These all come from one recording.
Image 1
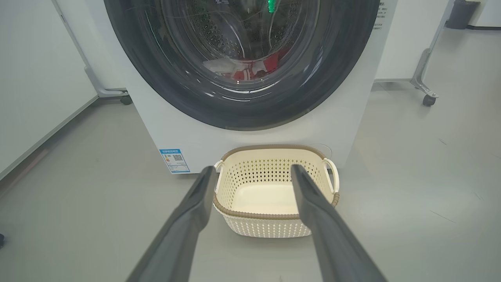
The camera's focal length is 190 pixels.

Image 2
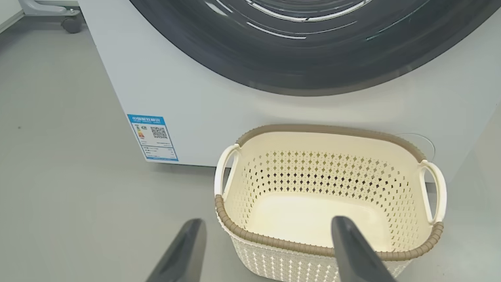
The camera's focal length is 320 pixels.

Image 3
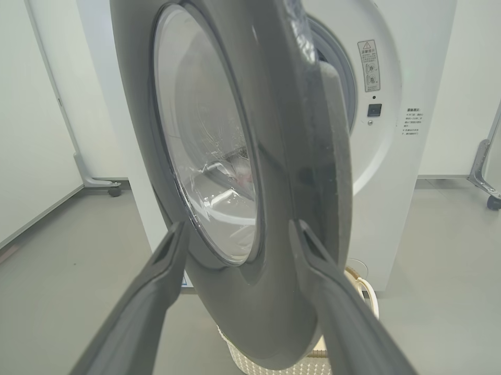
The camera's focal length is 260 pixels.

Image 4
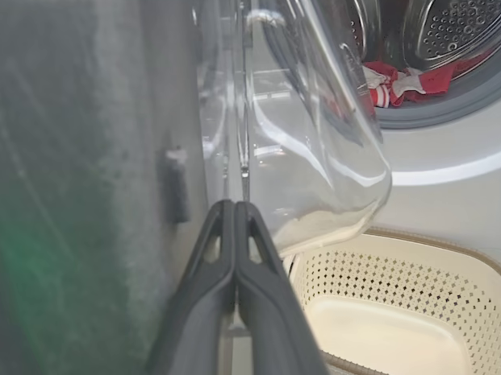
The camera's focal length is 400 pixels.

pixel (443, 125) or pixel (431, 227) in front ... Pixel (443, 125).
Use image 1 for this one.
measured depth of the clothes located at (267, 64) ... 448 millimetres.
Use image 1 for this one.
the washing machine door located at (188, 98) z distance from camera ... 414 millimetres.
